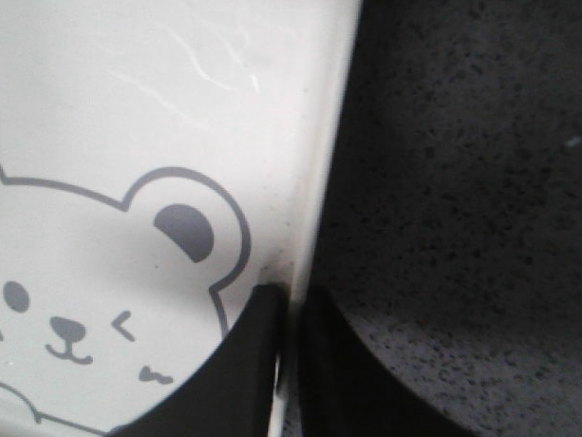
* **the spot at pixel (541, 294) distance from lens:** 13.3 cm
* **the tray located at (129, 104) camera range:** 11.6 cm
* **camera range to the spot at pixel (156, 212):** 13.1 cm
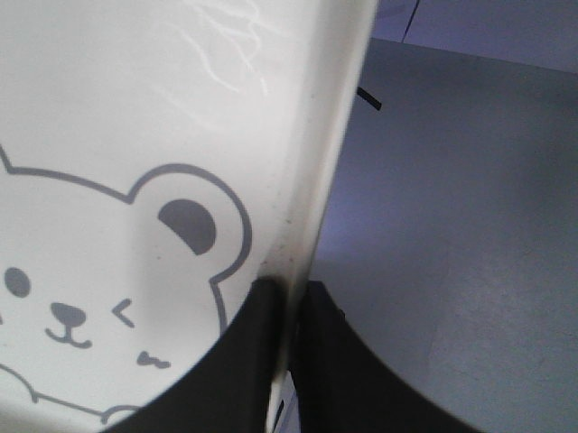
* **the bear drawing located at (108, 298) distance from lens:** 13.2 cm
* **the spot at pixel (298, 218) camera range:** 11.5 cm
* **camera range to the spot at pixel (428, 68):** 104.6 cm
